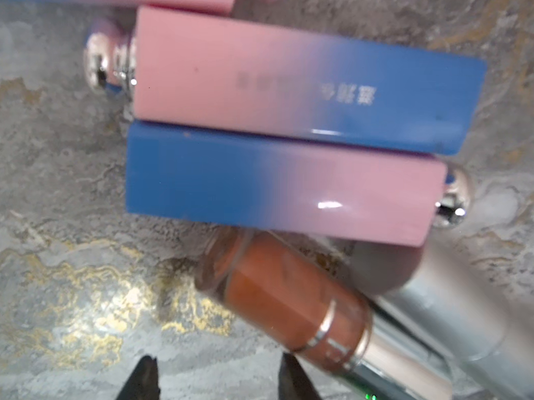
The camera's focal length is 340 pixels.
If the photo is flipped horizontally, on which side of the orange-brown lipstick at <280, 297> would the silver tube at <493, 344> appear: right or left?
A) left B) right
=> A
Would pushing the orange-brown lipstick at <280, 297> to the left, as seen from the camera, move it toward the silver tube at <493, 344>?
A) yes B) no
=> B
